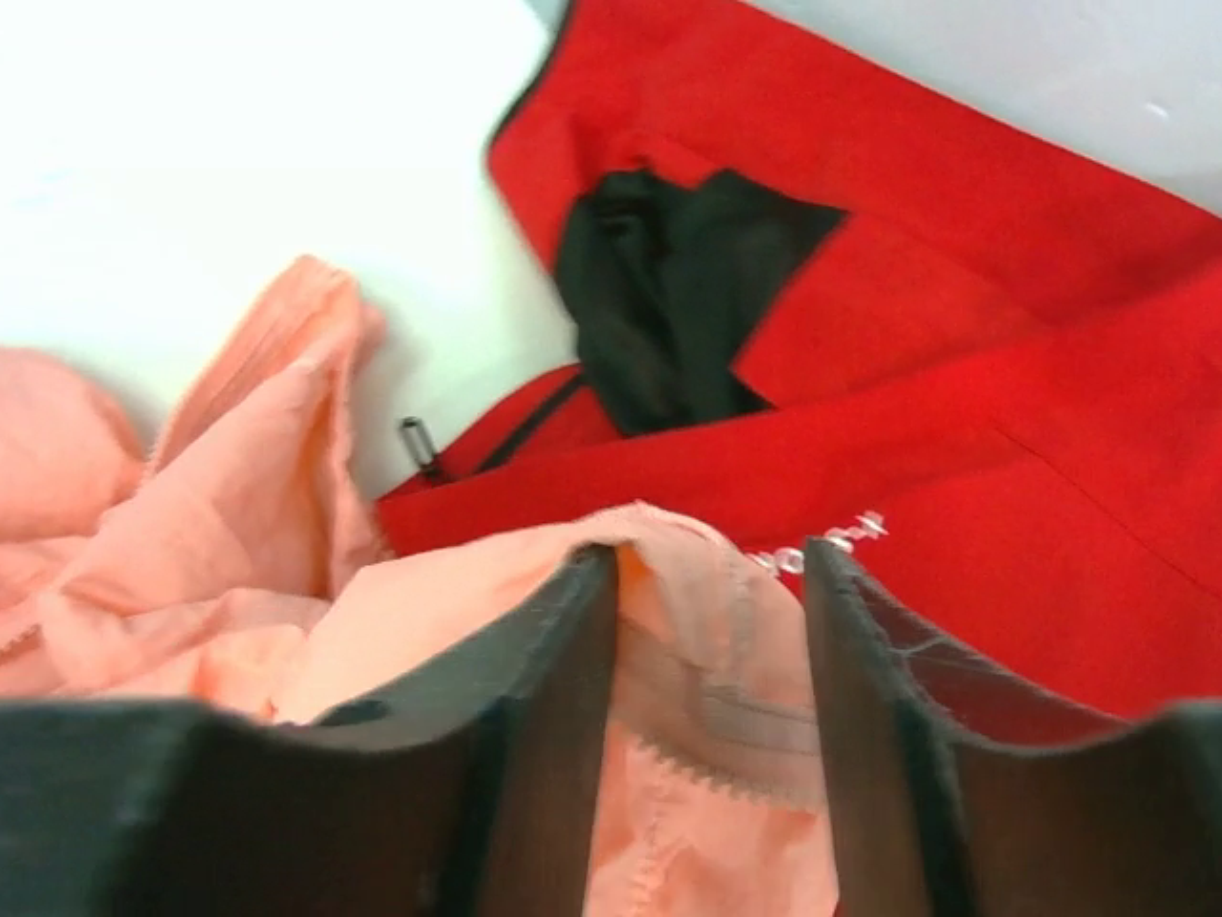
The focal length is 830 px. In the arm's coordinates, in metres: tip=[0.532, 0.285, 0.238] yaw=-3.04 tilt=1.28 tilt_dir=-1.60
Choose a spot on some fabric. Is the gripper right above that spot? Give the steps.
Fabric: at (1146, 472)
Going straight down, the gripper lands at: (708, 553)
Gap right in the image ≈ 0.159 m
Gap up in the image ≈ 0.048 m
Image right, in the arm's axes = (cos(yaw), sin(yaw)) = (cos(-3.04), sin(-3.04)) = (-0.995, -0.101)
Image up, in the arm's axes = (-sin(yaw), cos(yaw)) = (0.101, -0.995)
Move = gap right · image right + gap up · image up = 0.159 · (-0.995, -0.101) + 0.048 · (0.101, -0.995) = (-0.153, -0.064) m
New position = tip + move = (0.532, 0.285) + (-0.153, -0.064) = (0.379, 0.221) m
Distance to move = √((-0.153)² + (-0.064)²) = 0.166 m
Lined up (within 0.02 m)? 0.166 ≥ 0.02, so no
